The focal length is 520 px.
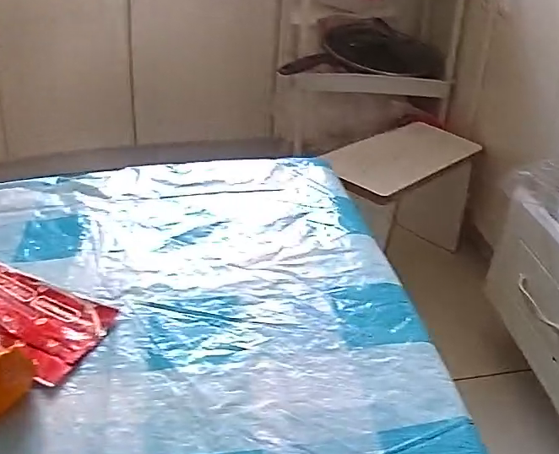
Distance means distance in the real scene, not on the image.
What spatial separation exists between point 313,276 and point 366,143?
2.243 ft

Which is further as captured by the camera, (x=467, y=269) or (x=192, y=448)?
(x=467, y=269)

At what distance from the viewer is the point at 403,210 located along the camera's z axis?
120.3cm

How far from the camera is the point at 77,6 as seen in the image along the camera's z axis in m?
1.149

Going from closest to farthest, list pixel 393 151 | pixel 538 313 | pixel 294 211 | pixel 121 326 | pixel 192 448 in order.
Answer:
pixel 192 448
pixel 121 326
pixel 294 211
pixel 538 313
pixel 393 151

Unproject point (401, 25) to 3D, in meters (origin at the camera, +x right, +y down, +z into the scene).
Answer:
(0.299, -0.528, 1.245)

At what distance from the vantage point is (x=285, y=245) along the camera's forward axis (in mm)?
369

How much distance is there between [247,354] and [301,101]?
3.151ft

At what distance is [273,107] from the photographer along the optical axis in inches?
53.50

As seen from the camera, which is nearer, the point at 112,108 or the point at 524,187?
the point at 524,187

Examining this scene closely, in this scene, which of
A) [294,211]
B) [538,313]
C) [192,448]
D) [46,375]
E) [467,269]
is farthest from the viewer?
[467,269]

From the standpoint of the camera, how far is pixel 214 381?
0.262 metres

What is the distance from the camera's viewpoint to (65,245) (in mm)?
364

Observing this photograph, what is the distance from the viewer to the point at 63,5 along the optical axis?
114.0cm

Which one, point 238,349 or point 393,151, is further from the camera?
point 393,151

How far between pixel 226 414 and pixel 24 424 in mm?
107

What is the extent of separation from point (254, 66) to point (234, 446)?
1.198 m

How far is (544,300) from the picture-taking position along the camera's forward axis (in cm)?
70.1

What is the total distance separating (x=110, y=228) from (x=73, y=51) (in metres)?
1.025

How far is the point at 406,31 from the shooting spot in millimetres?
1255

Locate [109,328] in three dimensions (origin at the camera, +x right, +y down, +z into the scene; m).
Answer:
(-0.101, 0.057, 0.293)

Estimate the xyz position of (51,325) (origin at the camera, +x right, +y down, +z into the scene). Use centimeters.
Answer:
(-14.0, 5.5, 29.2)

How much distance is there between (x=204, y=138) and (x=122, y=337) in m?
1.162
